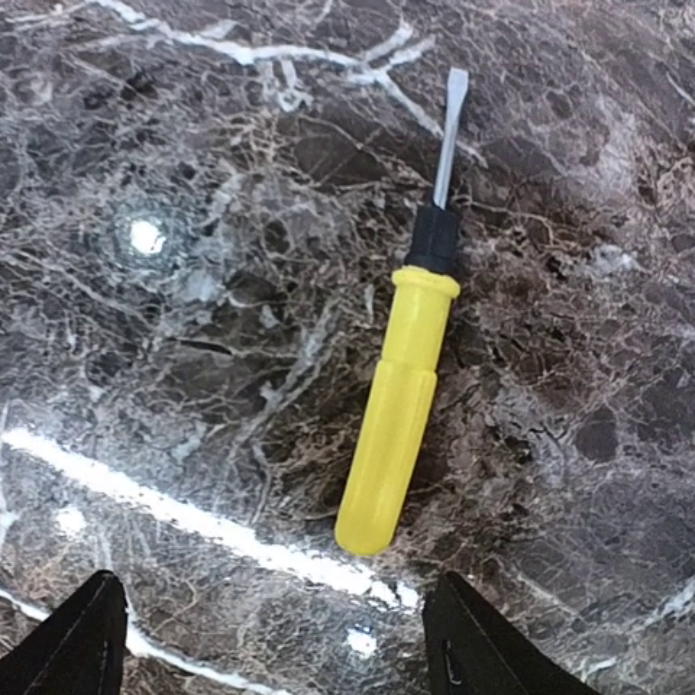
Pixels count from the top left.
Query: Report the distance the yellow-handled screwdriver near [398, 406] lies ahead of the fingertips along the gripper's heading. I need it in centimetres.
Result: Roughly 4.5 centimetres
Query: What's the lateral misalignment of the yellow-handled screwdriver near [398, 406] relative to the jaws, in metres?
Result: Right by 0.032 metres
